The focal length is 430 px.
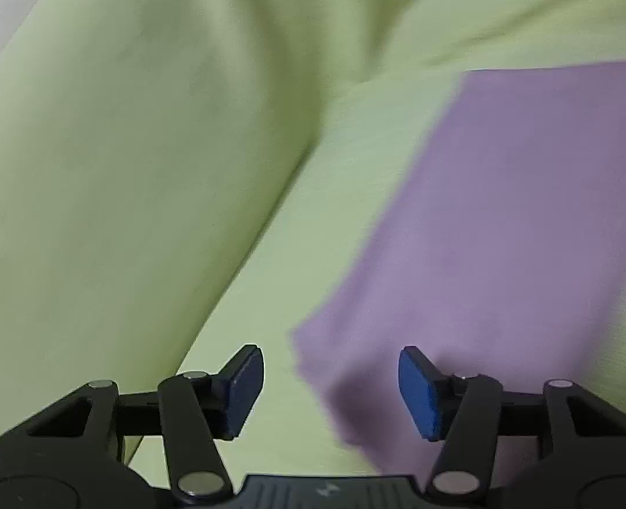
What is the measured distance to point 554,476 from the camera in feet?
0.181

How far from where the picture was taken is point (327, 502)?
0.058 m

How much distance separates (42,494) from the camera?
0.050 metres

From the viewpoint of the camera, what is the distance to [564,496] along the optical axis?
0.165ft

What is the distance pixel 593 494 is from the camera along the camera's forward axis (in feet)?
0.160

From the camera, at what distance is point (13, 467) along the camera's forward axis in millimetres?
55
